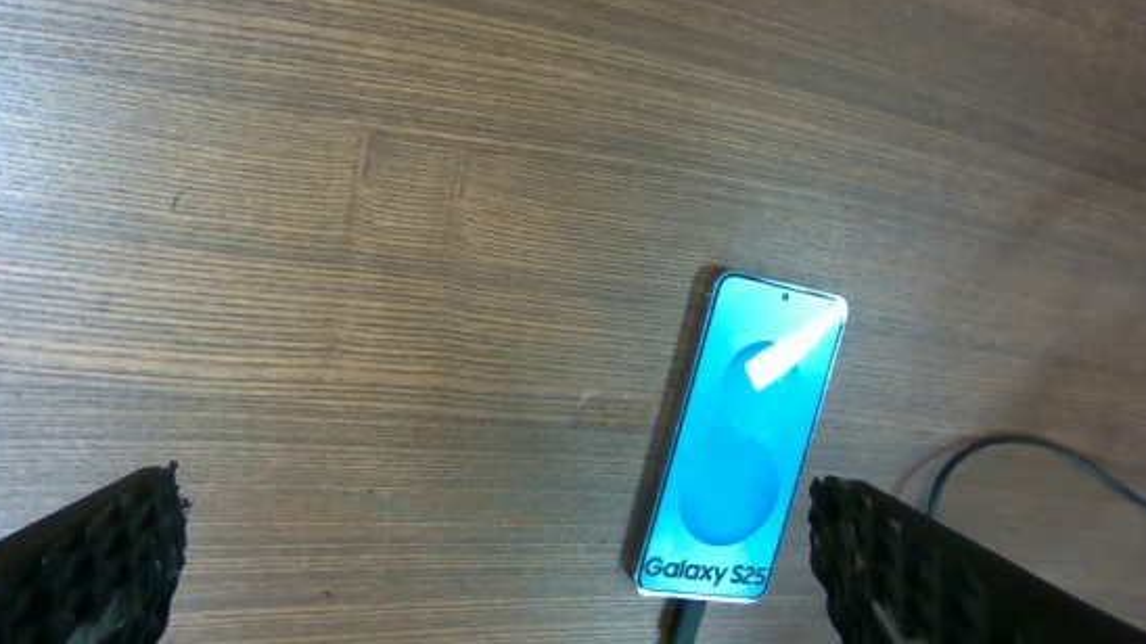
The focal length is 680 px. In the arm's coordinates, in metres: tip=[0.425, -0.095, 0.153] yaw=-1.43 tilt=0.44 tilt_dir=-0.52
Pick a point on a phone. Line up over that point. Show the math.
Phone: at (772, 329)
Spot straight below the gripper: (383, 311)
Offset right in the picture ≈ 0.167 m
Offset up in the picture ≈ -0.014 m
Picture right, in the arm's axes = (cos(yaw), sin(yaw)) = (cos(-1.43), sin(-1.43)) = (0.140, -0.990)
Picture up, in the arm's axes = (-sin(yaw), cos(yaw)) = (0.990, 0.140)
Move = offset right × picture right + offset up × picture up = 0.167 × (0.140, -0.990) + (-0.014) × (0.990, 0.140) = (0.010, -0.167) m
Target = tip + move = (0.425, -0.095) + (0.010, -0.167) = (0.435, -0.262) m
Distance to move = √(0.010² + (-0.167)²) = 0.167 m
Already lined up (within 0.02 m)? 0.167 ≥ 0.02, so no
